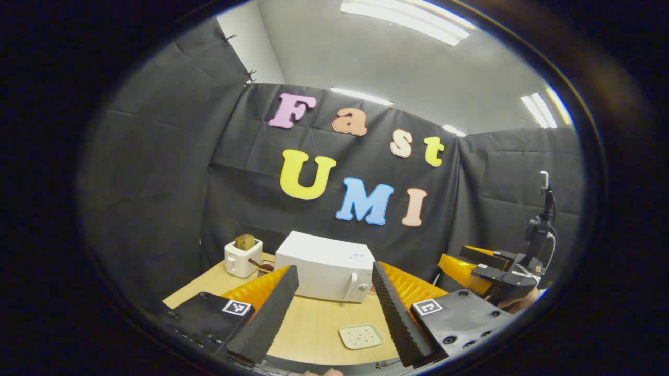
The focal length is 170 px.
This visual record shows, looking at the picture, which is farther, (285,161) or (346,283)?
(285,161)

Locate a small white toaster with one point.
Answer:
[243,259]

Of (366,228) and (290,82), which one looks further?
(290,82)

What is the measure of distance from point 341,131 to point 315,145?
212mm

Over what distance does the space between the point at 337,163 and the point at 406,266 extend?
41.29 inches

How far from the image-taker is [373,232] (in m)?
1.144

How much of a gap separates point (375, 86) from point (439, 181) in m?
2.478

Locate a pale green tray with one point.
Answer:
(360,336)

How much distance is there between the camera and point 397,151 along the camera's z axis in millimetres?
1120

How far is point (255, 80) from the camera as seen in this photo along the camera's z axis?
1086mm

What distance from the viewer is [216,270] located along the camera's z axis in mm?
594

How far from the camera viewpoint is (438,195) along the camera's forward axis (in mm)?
1183

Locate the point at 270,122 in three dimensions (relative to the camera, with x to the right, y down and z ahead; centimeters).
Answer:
(-46.1, -55.5, 102.5)

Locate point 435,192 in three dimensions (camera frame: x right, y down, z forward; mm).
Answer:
(809, 3, 1181)

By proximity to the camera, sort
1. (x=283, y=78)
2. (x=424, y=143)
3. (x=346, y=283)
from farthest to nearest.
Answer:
(x=283, y=78) → (x=424, y=143) → (x=346, y=283)

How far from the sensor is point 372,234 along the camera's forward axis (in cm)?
114.2

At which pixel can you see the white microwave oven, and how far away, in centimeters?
(326, 266), 60.3 centimeters

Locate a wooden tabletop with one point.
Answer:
(319, 329)

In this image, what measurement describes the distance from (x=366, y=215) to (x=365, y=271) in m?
0.576

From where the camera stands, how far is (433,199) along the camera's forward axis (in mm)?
1183

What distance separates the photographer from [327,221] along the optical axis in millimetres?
1104
